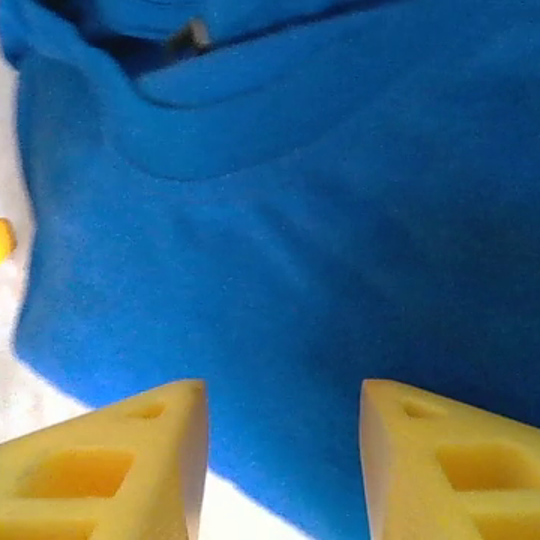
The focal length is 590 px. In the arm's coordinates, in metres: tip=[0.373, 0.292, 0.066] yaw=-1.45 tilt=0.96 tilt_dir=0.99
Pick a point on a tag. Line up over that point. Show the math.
Tag: pixel (194, 35)
Going straight down, the gripper lands at: (454, 366)
Gap right in the image ~ -0.048 m
Gap up in the image ~ 0.078 m
Image right, in the arm's axes = (cos(yaw), sin(yaw)) = (cos(-1.45), sin(-1.45)) = (0.121, -0.993)
Image up, in the arm's axes = (-sin(yaw), cos(yaw)) = (0.993, 0.121)
Move = gap right * image right + gap up * image up = -0.048 * (0.121, -0.993) + 0.078 * (0.993, 0.121) = (0.072, 0.057) m
Goal = tip + move = (0.373, 0.292) + (0.072, 0.057) = (0.445, 0.349) m
Length of the move = sqrt(0.072**2 + 0.057**2) = 0.092 m
Lined up before moving (within 0.02 m)? 0.092 >= 0.02, so no
